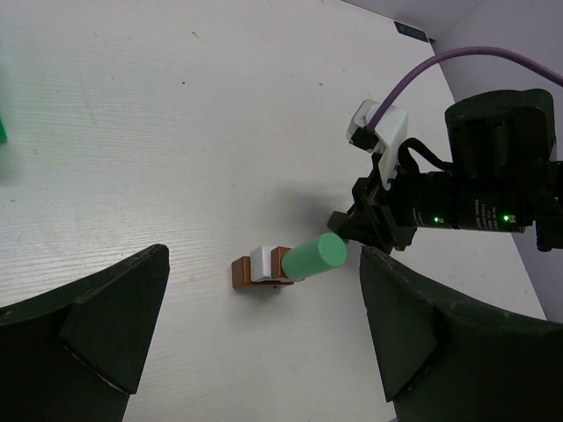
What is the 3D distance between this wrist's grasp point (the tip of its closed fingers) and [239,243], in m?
0.245

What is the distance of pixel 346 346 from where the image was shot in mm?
412

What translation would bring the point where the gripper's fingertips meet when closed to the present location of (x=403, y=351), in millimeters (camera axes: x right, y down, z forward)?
(42, 22, -51)

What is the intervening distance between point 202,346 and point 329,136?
345 mm

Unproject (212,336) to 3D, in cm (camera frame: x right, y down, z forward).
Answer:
(-6.2, 12.1, 34.2)

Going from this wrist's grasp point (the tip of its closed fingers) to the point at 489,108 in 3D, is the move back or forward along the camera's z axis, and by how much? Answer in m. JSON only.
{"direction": "forward", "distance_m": 0.109}

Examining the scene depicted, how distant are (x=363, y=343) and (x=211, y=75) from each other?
39.5 centimetres

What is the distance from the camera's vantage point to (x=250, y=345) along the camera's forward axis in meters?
0.357

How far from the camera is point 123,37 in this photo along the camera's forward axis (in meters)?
0.408

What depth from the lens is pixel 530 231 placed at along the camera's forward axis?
70.0 cm

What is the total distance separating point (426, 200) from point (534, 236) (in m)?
0.532

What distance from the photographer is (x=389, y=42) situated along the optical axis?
71.1cm

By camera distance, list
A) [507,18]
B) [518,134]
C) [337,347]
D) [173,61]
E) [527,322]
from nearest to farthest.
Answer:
[527,322], [518,134], [337,347], [173,61], [507,18]

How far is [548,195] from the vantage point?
10.20 inches

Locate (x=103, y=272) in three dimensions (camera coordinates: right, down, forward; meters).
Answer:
(-0.054, 0.018, 0.107)

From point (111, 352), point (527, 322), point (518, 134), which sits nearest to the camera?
point (527, 322)

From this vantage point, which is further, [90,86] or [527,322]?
[90,86]

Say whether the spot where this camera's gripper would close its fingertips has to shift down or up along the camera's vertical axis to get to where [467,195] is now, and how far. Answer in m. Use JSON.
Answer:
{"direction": "up", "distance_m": 0.033}

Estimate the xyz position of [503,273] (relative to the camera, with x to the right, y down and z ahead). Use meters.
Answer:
(0.416, 0.108, 0.622)

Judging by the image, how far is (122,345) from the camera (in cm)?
10.6

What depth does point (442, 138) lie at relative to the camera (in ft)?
2.230

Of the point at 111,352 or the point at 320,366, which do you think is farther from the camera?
the point at 320,366

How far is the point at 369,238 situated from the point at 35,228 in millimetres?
339

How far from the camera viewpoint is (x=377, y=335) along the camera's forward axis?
122 mm

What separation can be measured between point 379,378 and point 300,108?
381mm

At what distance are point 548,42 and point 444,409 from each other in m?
0.858

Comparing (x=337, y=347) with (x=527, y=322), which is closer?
(x=527, y=322)
